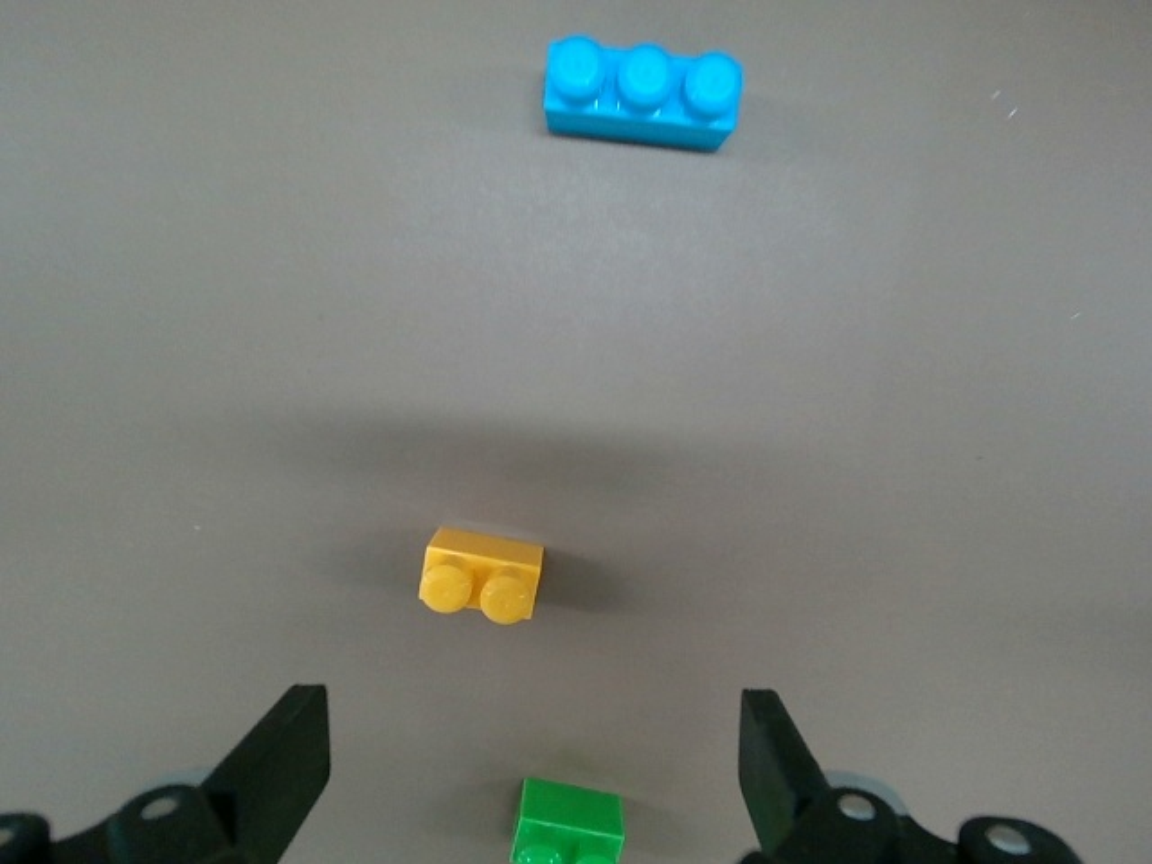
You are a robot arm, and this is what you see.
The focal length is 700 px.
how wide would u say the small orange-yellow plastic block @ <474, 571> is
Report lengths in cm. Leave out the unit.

4.3

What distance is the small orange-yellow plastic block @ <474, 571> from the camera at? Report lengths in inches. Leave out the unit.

14.7

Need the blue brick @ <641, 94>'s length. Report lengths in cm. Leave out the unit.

9.0

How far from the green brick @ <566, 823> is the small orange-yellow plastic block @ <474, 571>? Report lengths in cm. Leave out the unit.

16.6

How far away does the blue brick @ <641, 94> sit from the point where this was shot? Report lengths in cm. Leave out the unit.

32.3

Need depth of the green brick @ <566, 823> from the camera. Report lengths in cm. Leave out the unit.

40.7

